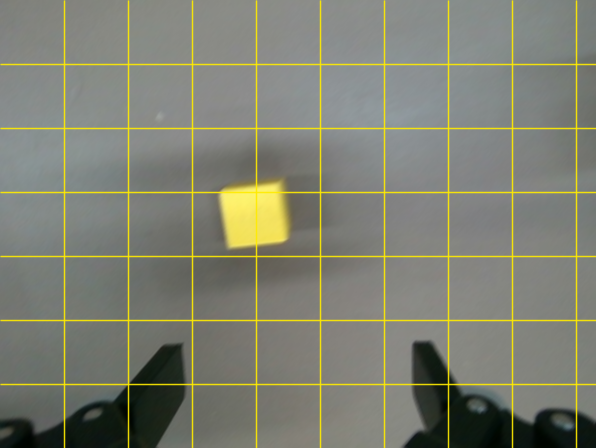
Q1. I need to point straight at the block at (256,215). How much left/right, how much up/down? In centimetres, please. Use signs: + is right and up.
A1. (-4.3, 3.5)

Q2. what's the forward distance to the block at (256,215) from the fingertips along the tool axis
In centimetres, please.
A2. 16.2

